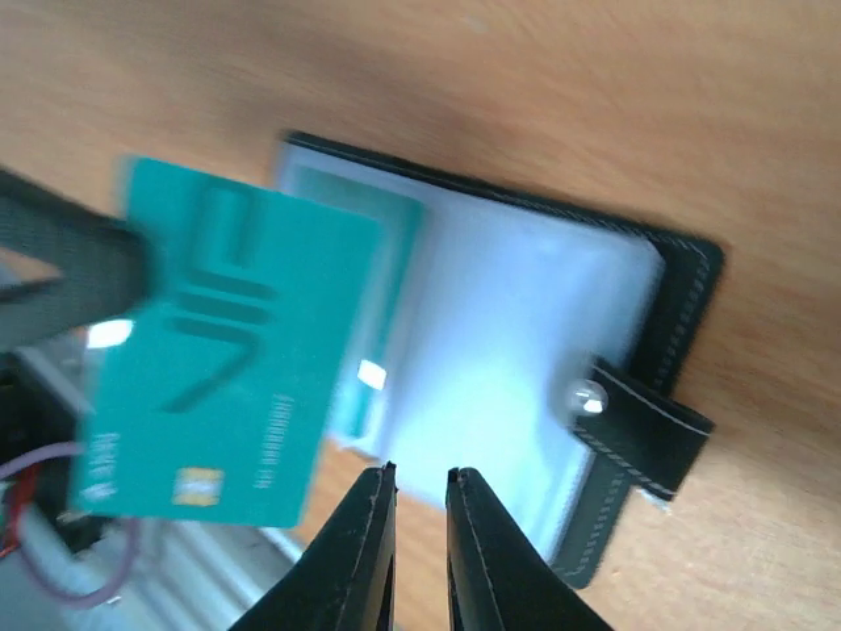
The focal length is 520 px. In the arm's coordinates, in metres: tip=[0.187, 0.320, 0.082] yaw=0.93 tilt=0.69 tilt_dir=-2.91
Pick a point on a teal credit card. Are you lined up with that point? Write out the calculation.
Teal credit card: at (214, 395)
Spot straight below the gripper: (530, 428)
Error right in the image: about -0.053 m
Error up in the image: about 0.014 m
Image right, in the arm's axes = (cos(yaw), sin(yaw)) = (cos(0.93), sin(0.93)) = (0.598, 0.802)
Image up, in the arm's axes = (-sin(yaw), cos(yaw)) = (-0.802, 0.598)
Move = error right * image right + error up * image up = -0.053 * (0.598, 0.802) + 0.014 * (-0.802, 0.598) = (-0.043, -0.034) m
Goal = tip + move = (0.187, 0.320) + (-0.043, -0.034) = (0.144, 0.286) m
Distance to move = sqrt((-0.043)^2 + (-0.034)^2) = 0.055 m
Lined up (within 0.02 m)? 0.055 >= 0.02, so no
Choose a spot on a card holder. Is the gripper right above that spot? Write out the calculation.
Card holder: at (647, 439)
Spot straight below the gripper: (530, 428)
Error right in the image: about 0.031 m
Error up in the image: about 0.003 m
Image right, in the arm's axes = (cos(yaw), sin(yaw)) = (cos(0.93), sin(0.93)) = (0.598, 0.802)
Image up, in the arm's axes = (-sin(yaw), cos(yaw)) = (-0.802, 0.598)
Move = error right * image right + error up * image up = 0.031 * (0.598, 0.802) + 0.003 * (-0.802, 0.598) = (0.016, 0.027) m
Goal = tip + move = (0.187, 0.320) + (0.016, 0.027) = (0.203, 0.347) m
Distance to move = sqrt(0.016^2 + 0.027^2) = 0.031 m
Lined up (within 0.02 m)? 0.031 >= 0.02, so no
